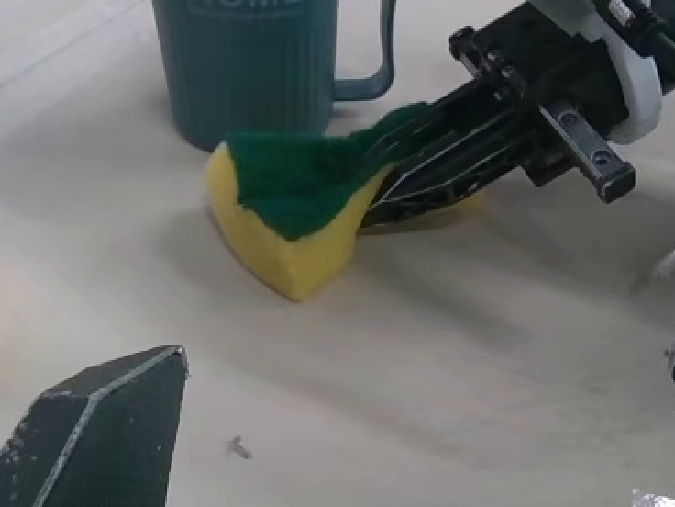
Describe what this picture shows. A black robot gripper squeezes a green and yellow sponge on a pale surface beside a blue-green mug, with a dark gripper finger at the lower left.
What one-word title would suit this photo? Sponge
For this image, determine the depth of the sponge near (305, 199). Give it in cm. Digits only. 26.6
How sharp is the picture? The picture is somewhat soft and lacks fine detail.
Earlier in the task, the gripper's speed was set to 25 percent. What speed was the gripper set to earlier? 25 percent
